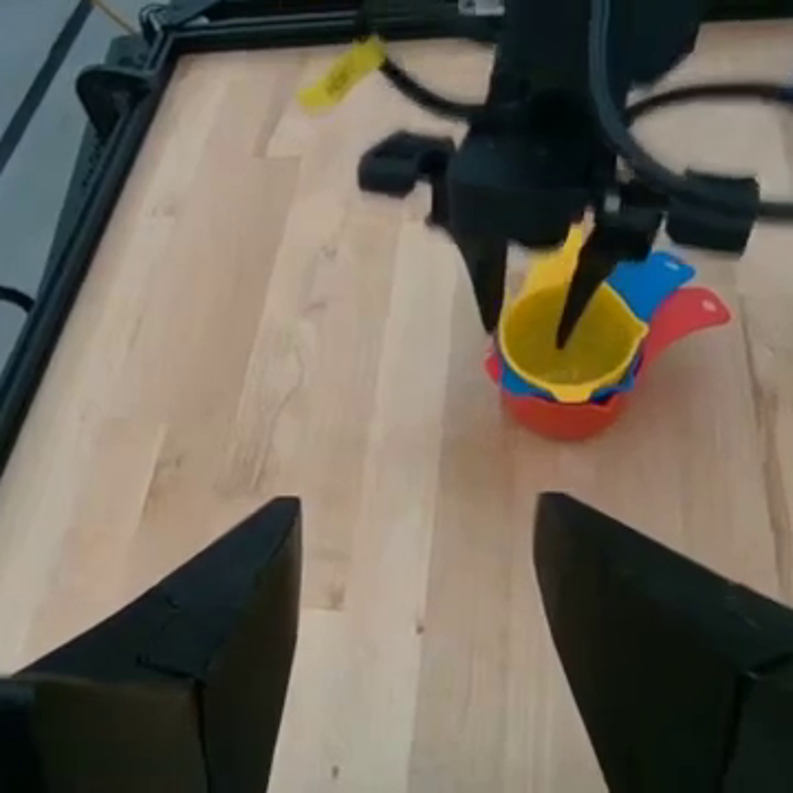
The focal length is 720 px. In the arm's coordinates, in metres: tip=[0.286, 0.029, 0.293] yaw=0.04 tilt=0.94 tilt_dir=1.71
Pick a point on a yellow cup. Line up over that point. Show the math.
Yellow cup: pixel (569, 371)
Where the gripper would land: (466, 765)
Error right in the image ~ 0.081 m
Error up in the image ~ 0.208 m
Image right, in the arm's axes = (cos(yaw), sin(yaw)) = (cos(0.04), sin(0.04)) = (0.999, 0.040)
Image up, in the arm's axes = (-sin(yaw), cos(yaw)) = (-0.040, 0.999)
Move = error right * image right + error up * image up = 0.081 * (0.999, 0.040) + 0.208 * (-0.040, 0.999) = (0.073, 0.211) m
Target = tip + move = (0.286, 0.029) + (0.073, 0.211) = (0.359, 0.240) m
Length of the move = sqrt(0.073**2 + 0.211**2) = 0.223 m
Lined up to begin with (within 0.02 m)? 0.223 >= 0.02, so no
